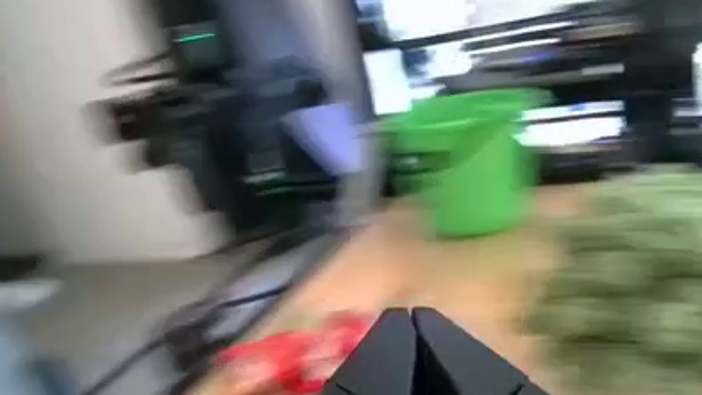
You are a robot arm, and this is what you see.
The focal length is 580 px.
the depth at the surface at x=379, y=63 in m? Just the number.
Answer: 0.81
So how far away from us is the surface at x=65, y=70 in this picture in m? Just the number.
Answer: 3.02
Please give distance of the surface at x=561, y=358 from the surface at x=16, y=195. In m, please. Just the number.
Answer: 3.72
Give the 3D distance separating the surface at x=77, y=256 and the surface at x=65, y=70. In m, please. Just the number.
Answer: 1.11
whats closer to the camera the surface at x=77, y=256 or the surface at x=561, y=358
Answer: surface at x=561, y=358
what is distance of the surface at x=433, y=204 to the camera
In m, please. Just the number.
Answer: 0.61
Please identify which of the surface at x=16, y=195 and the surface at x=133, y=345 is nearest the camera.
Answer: surface at x=133, y=345
